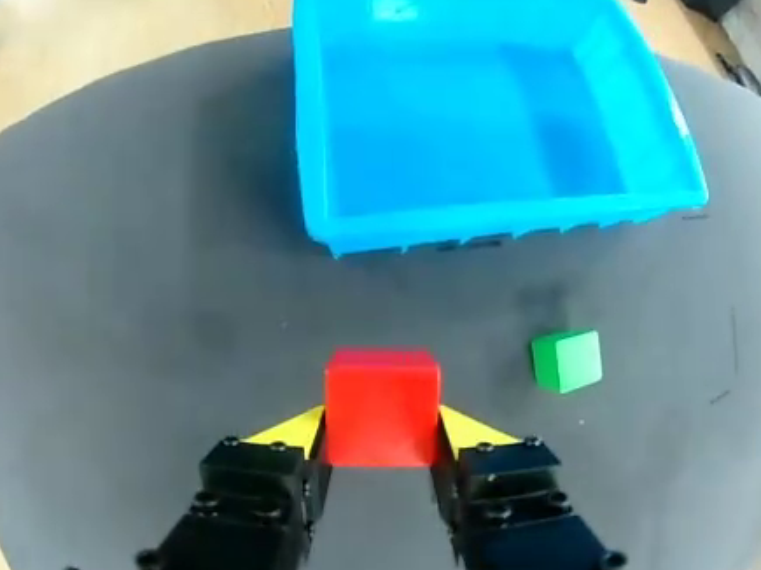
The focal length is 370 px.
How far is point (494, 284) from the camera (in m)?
0.206
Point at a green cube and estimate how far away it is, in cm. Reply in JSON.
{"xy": [567, 355], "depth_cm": 17.4}
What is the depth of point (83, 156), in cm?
19.9
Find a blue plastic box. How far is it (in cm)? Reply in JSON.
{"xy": [478, 102], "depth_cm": 22.0}
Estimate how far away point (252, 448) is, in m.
0.083
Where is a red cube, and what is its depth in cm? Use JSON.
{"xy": [382, 390], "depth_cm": 9.5}
